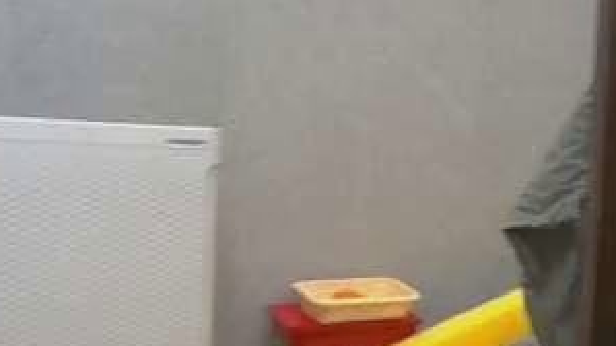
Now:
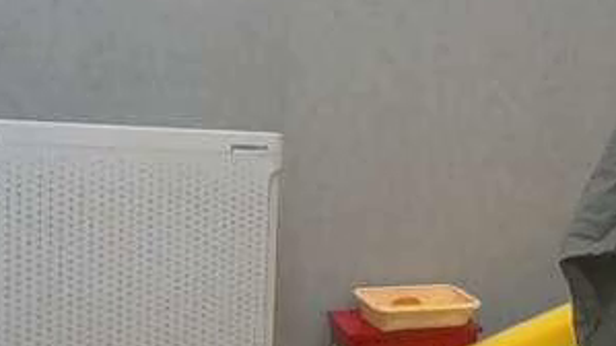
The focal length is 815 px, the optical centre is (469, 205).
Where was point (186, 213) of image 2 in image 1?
[122, 207]
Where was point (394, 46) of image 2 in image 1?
[333, 42]
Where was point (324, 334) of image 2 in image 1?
[264, 328]
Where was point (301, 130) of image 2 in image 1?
[240, 125]
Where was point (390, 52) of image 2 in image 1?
[329, 48]
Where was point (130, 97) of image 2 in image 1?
[64, 92]
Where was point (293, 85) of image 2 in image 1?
[231, 80]
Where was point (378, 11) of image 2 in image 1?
[316, 7]
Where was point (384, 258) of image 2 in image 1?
[324, 252]
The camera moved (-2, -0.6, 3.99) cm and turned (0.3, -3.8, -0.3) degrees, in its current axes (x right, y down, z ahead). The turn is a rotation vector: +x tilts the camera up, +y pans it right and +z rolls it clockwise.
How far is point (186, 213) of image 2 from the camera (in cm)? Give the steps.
Same point in image 1: (122, 207)
Lens distortion: small
With the camera's turn undone = (122, 207) rotated by (-0.3, 3.8, 0.3) degrees = (184, 210)
Shift in y = 210 - 213 = -3 px, too small to triangulate
Estimated depth ≈ 155.9 cm
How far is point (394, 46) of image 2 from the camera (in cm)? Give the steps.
Same point in image 1: (333, 42)
Lens distortion: small
With the camera's turn undone = (333, 42) rotated by (-0.3, 3.8, 0.3) degrees = (389, 47)
Shift in x = 389 - 394 = -5 px, too small to triangulate
Estimated depth ≈ 211.9 cm
